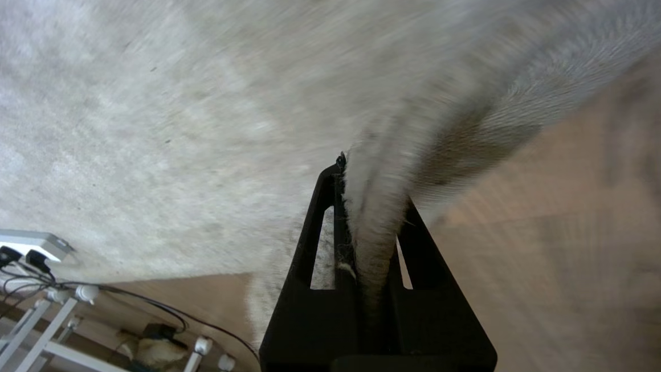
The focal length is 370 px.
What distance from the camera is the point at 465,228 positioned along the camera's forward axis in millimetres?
357

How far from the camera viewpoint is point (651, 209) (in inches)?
11.10

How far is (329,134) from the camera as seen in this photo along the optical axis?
0.292m

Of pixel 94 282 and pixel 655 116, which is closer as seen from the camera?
pixel 655 116

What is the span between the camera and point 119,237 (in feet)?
1.965

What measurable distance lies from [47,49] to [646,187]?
47.5 centimetres

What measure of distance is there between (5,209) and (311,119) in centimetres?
66.8

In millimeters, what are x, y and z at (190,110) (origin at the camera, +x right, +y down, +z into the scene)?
(-118, -63, 312)

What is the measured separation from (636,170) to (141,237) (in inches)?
23.73

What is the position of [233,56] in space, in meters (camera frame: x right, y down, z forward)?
(-0.065, -0.088, 0.254)

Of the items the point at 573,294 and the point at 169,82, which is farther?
the point at 573,294

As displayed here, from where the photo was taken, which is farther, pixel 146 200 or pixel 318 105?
pixel 146 200

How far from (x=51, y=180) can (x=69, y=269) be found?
45.7cm

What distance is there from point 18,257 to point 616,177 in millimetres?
952

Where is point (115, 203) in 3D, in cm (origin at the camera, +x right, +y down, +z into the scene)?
(-29.4, 2.3, 50.4)

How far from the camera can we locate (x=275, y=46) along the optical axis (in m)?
0.240

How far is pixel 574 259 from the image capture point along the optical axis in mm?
354

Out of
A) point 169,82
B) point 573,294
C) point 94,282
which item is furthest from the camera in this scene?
point 94,282

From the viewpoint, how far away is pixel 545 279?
394mm

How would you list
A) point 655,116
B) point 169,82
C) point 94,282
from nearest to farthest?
point 655,116, point 169,82, point 94,282

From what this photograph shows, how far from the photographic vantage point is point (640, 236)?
30.6cm

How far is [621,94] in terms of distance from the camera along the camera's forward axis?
0.716ft

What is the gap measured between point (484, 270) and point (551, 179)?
0.514 ft
